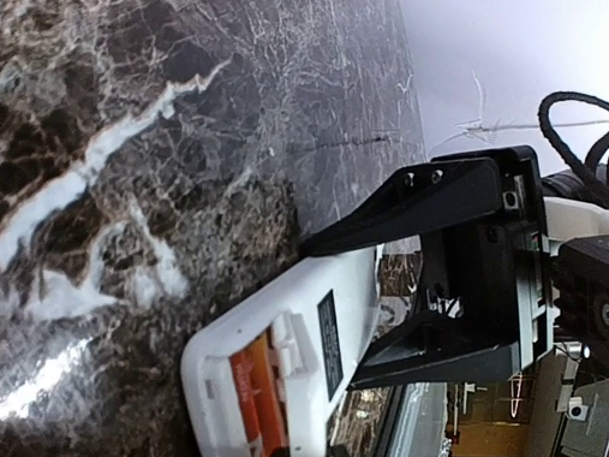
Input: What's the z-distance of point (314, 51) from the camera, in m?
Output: 0.191 m
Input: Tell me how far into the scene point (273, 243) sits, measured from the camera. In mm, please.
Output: 141 mm
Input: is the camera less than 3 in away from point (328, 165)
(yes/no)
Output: no
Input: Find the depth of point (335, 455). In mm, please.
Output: 82 mm
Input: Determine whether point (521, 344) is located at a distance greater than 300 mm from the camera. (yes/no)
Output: no
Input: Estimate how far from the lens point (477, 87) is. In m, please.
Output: 0.641 m
